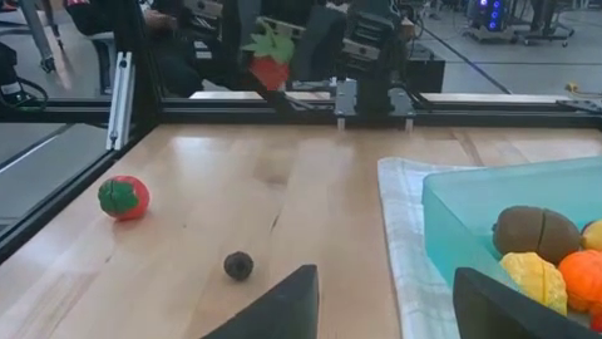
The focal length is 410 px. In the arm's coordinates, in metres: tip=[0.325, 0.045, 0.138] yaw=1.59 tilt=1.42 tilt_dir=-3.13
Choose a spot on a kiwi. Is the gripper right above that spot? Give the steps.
Kiwi: at (536, 230)
Going straight down, the gripper lands: below the picture
Gap right in the picture ≈ 0.141 m
Gap up in the picture ≈ 0.189 m
Picture right, in the arm's axes = (cos(yaw), sin(yaw)) = (cos(1.59), sin(1.59)) = (-0.019, 1.000)
Picture up, in the arm's axes = (-sin(yaw), cos(yaw)) = (-1.000, -0.019)
Move = gap right * picture right + gap up * picture up = 0.141 * (-0.019, 1.000) + 0.189 * (-1.000, -0.019) = (-0.192, 0.137) m
Target = tip + move = (0.325, 0.045) + (-0.192, 0.137) = (0.133, 0.182) m
Length of the move = sqrt((-0.192)^2 + 0.137^2) = 0.236 m
Lined up (within 0.02 m)? 0.236 >= 0.02, so no
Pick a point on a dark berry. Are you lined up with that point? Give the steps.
Dark berry: at (237, 261)
Going straight down, the gripper lands: below the picture
Gap right in the picture ≈ -0.097 m
Gap up in the picture ≈ 0.184 m
Picture right, in the arm's axes = (cos(yaw), sin(yaw)) = (cos(1.59), sin(1.59)) = (-0.019, 1.000)
Picture up, in the arm's axes = (-sin(yaw), cos(yaw)) = (-1.000, -0.019)
Move = gap right * picture right + gap up * picture up = -0.097 * (-0.019, 1.000) + 0.184 * (-1.000, -0.019) = (-0.182, -0.100) m
Target = tip + move = (0.325, 0.045) + (-0.182, -0.100) = (0.143, -0.055) m
Length of the move = sqrt((-0.182)^2 + (-0.100)^2) = 0.208 m
Lined up (within 0.02 m)? 0.208 >= 0.02, so no
